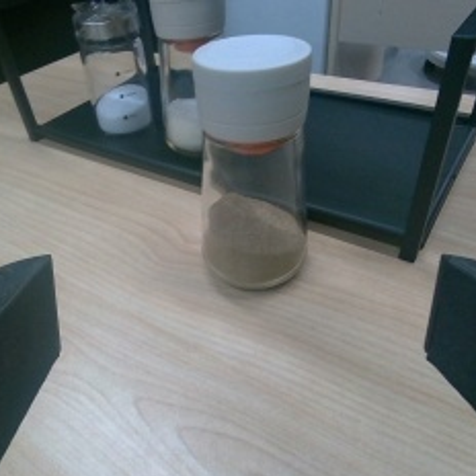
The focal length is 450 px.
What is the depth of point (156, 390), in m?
0.24
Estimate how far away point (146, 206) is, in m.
0.37
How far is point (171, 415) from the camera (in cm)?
22.6
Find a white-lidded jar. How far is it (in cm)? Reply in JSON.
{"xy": [251, 68], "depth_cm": 19.7}
